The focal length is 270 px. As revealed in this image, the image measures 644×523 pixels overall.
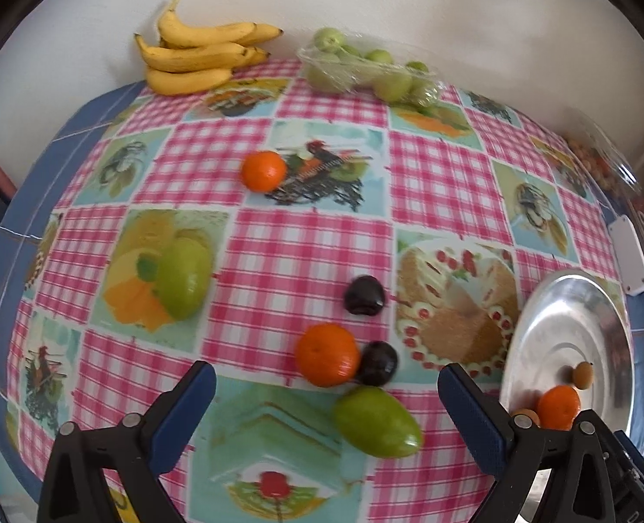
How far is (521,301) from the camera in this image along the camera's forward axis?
0.180 meters

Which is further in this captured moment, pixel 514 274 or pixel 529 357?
pixel 514 274

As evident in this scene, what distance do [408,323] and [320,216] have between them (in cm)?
10.3

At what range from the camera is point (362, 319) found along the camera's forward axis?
173 millimetres

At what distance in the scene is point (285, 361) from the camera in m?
0.159

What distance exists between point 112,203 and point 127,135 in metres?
0.131

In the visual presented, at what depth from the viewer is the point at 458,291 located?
182 millimetres

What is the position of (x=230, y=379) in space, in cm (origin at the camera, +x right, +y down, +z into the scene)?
(-5.9, 7.5, 15.2)

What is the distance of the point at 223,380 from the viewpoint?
15.1cm

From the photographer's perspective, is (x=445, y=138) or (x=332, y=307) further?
(x=445, y=138)

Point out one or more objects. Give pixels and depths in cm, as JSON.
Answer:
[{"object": "green mango", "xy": [376, 421], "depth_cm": 11.6}, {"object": "dark plum", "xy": [378, 364], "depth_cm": 13.8}]

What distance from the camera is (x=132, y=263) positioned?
0.186 metres

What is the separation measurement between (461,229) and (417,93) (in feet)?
0.587

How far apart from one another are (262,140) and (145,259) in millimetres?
158

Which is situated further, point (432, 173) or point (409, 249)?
point (432, 173)

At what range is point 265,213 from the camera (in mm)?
207

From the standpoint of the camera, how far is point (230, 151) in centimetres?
24.0

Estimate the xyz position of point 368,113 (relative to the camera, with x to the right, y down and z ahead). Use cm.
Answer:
(5.2, -17.1, 26.9)
